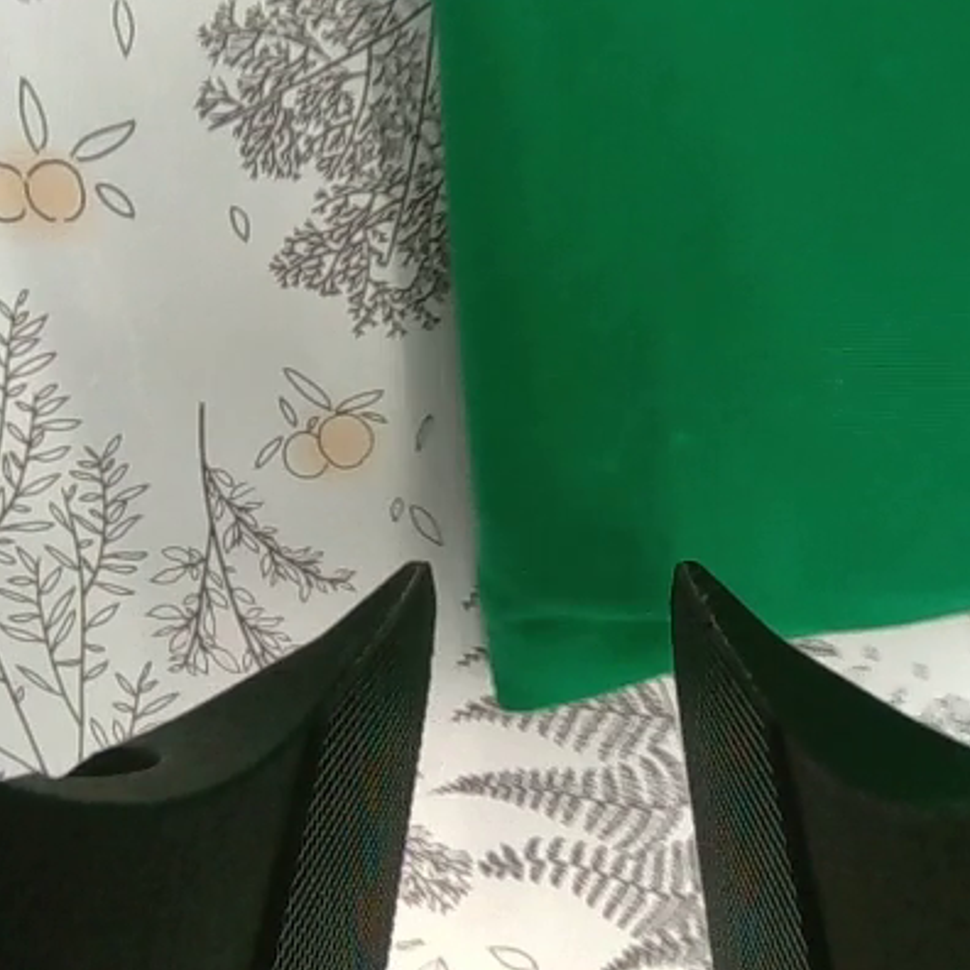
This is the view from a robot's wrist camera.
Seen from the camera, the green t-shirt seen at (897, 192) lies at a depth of 17 cm.
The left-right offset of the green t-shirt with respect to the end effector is 6 cm right.
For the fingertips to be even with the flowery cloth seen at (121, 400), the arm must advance 3 cm.
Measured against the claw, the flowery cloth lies left.
